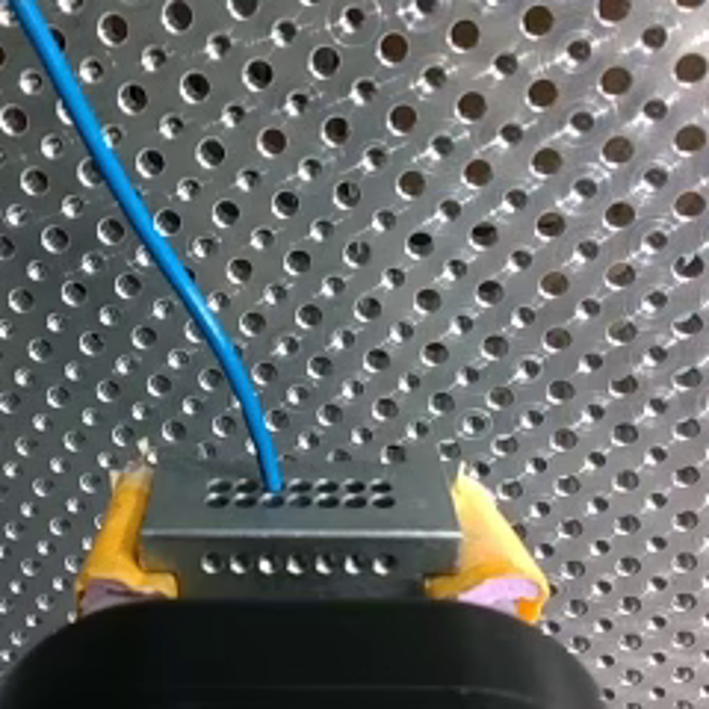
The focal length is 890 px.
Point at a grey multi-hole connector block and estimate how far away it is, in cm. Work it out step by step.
Pixel: (341, 539)
Endpoints: (143, 528), (459, 528)
Size in the image = 459 - 143 = 316 px
Physical size: about 4.1 cm
Distance from the camera = focal length * physical size / size in the image = 890 * 4.1 / 316 = 11.5 cm
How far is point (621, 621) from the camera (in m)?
0.353
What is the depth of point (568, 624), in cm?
35.6
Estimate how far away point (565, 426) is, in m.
0.312
